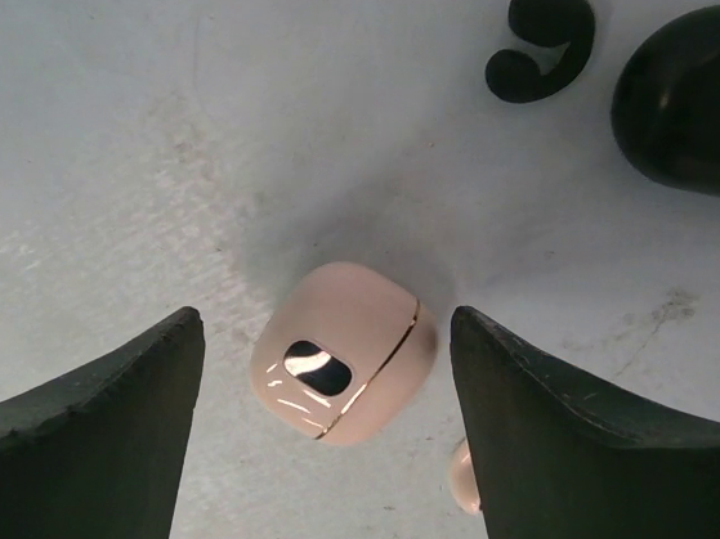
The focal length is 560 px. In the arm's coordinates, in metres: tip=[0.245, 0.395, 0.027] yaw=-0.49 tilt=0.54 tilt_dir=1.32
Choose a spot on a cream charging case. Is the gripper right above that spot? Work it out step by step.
Cream charging case: at (343, 359)
Spot straight below the gripper: (323, 318)
Offset right in the picture: about 0.006 m
Offset up in the picture: about -0.009 m
Picture right, in the arm's axes = (cos(yaw), sin(yaw)) = (cos(-0.49), sin(-0.49)) = (0.882, -0.471)
Picture up, in the arm's axes = (-sin(yaw), cos(yaw)) = (0.471, 0.882)
Move = offset right * picture right + offset up * picture up = 0.006 * (0.882, -0.471) + (-0.009) * (0.471, 0.882) = (0.001, -0.011) m
New position = tip + move = (0.245, 0.395) + (0.001, -0.011) = (0.246, 0.384) m
Length of the move = sqrt(0.001^2 + (-0.011)^2) = 0.011 m
Lined up (within 0.02 m)? 0.011 < 0.02, so yes
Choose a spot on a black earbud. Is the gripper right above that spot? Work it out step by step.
Black earbud: at (551, 16)
Spot straight below the gripper: (323, 318)
Offset right in the picture: about 0.051 m
Offset up in the picture: about 0.074 m
Picture right, in the arm's axes = (cos(yaw), sin(yaw)) = (cos(-0.49), sin(-0.49)) = (0.882, -0.471)
Picture up, in the arm's axes = (-sin(yaw), cos(yaw)) = (0.471, 0.882)
Move = offset right * picture right + offset up * picture up = 0.051 * (0.882, -0.471) + 0.074 * (0.471, 0.882) = (0.080, 0.041) m
New position = tip + move = (0.245, 0.395) + (0.080, 0.041) = (0.325, 0.436) m
Length of the move = sqrt(0.080^2 + 0.041^2) = 0.090 m
Lined up (within 0.02 m)? 0.090 >= 0.02, so no
